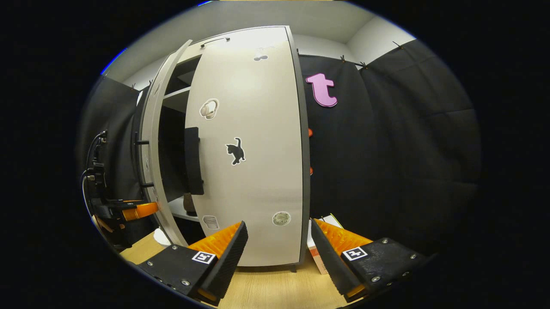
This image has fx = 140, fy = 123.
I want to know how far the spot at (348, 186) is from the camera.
77.0 cm
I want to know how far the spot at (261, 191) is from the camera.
29.0 cm
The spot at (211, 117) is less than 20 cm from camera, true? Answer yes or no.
No
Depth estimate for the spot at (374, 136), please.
75.3 cm
